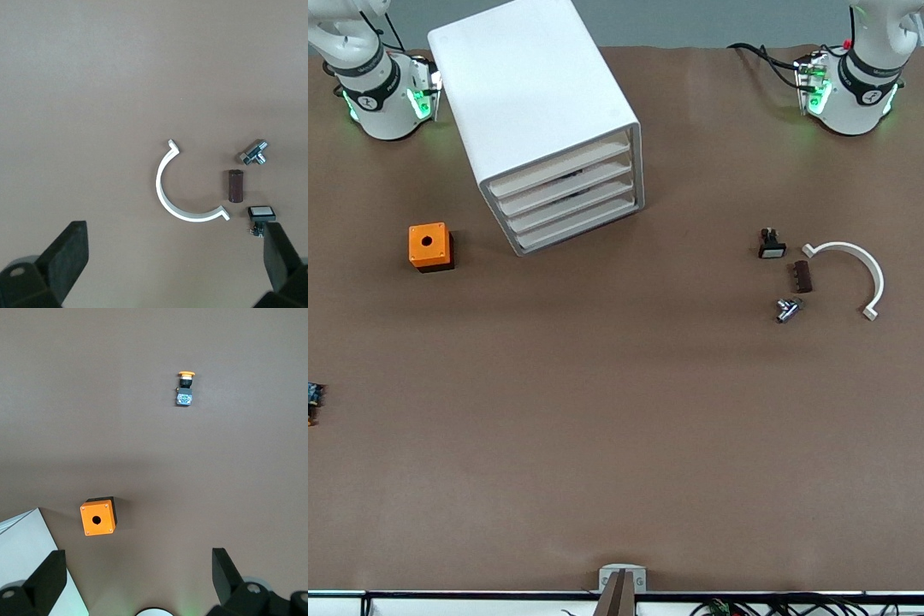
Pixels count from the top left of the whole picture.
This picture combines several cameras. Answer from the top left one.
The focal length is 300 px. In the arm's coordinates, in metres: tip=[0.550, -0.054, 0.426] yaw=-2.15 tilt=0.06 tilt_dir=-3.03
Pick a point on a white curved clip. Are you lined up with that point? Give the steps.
White curved clip: at (167, 201)
Going straight down, the gripper lands at: (181, 128)
Error right in the picture ≈ -0.032 m
Error up in the picture ≈ -0.146 m
Picture right, in the arm's axes = (cos(yaw), sin(yaw)) = (cos(-2.15), sin(-2.15)) = (-0.547, -0.837)
Picture up, in the arm's axes = (-sin(yaw), cos(yaw)) = (0.837, -0.547)
Move = error right · picture right + error up · picture up = -0.032 · (-0.547, -0.837) + (-0.146) · (0.837, -0.547) = (-0.105, 0.107) m
Goal = tip + move = (0.550, -0.054) + (-0.105, 0.107) = (0.445, 0.053) m
Length of the move = √((-0.105)² + 0.107²) = 0.150 m
Lined up (within 0.02 m)? 0.150 ≥ 0.02, so no
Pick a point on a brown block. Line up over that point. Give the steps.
Brown block: at (236, 185)
Going straight down, the gripper lands at: (181, 128)
Error right in the picture ≈ 0.107 m
Error up in the picture ≈ -0.112 m
Picture right, in the arm's axes = (cos(yaw), sin(yaw)) = (cos(-2.15), sin(-2.15)) = (-0.547, -0.837)
Picture up, in the arm's axes = (-sin(yaw), cos(yaw)) = (0.837, -0.547)
Move = error right · picture right + error up · picture up = 0.107 · (-0.547, -0.837) + (-0.112) · (0.837, -0.547) = (-0.152, -0.028) m
Goal = tip + move = (0.550, -0.054) + (-0.152, -0.028) = (0.398, -0.082) m
Length of the move = √((-0.152)² + (-0.028)²) = 0.155 m
Lined up to begin with (within 0.02 m)? 0.155 ≥ 0.02, so no
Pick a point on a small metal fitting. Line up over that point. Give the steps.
Small metal fitting: at (258, 153)
Going straight down, the gripper lands at: (181, 128)
Error right in the picture ≈ 0.150 m
Error up in the picture ≈ -0.050 m
Picture right, in the arm's axes = (cos(yaw), sin(yaw)) = (cos(-2.15), sin(-2.15)) = (-0.547, -0.837)
Picture up, in the arm's axes = (-sin(yaw), cos(yaw)) = (0.837, -0.547)
Move = error right · picture right + error up · picture up = 0.150 · (-0.547, -0.837) + (-0.050) · (0.837, -0.547) = (-0.124, -0.098) m
Goal = tip + move = (0.550, -0.054) + (-0.124, -0.098) = (0.426, -0.152) m
Length of the move = √((-0.124)² + (-0.098)²) = 0.158 m
Lined up to begin with (within 0.02 m)? 0.158 ≥ 0.02, so no
